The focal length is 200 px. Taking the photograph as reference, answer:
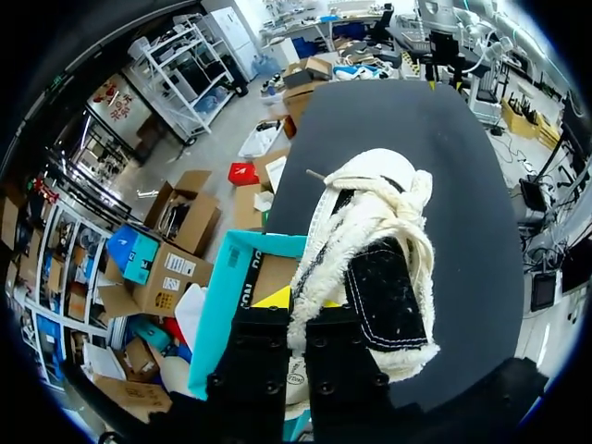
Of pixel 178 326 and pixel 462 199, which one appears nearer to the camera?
pixel 462 199

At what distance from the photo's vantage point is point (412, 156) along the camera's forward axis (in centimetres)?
44.9

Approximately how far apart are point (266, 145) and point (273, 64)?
8.363 feet

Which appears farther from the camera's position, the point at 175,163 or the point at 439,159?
the point at 175,163

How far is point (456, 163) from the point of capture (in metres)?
0.39

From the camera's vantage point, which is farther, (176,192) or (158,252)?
(176,192)

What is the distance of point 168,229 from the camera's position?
1380mm

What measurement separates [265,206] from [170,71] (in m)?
2.65

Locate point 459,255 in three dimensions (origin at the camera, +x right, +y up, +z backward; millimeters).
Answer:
(342, -82, -304)

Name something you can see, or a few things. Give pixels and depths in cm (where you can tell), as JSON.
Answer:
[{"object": "sneaker", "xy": [384, 251]}, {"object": "shoebox", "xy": [232, 288], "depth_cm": 35.3}]

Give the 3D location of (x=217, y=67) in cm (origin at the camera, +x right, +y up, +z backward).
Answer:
(-137.1, 255.2, -241.8)

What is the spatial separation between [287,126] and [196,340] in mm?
1739

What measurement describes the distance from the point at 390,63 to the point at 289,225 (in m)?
1.58

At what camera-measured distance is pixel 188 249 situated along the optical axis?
1.24 metres

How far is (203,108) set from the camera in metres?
2.48

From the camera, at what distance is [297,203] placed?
506 millimetres

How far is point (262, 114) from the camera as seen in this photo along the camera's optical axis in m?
2.26

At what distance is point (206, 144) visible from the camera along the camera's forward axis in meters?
2.42
